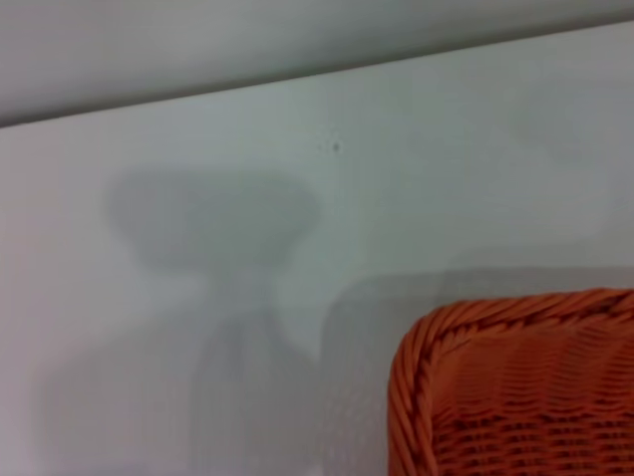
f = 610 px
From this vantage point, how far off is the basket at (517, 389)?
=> About 27.9 centimeters from the camera.
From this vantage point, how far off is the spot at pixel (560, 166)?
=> About 35.1 centimeters from the camera.
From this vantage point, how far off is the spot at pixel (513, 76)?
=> About 36.7 centimeters from the camera.
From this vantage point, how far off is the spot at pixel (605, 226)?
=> About 34.1 centimeters from the camera.
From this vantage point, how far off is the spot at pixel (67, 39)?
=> About 28.5 centimeters from the camera.
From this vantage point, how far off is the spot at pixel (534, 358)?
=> About 26.0 centimeters from the camera.
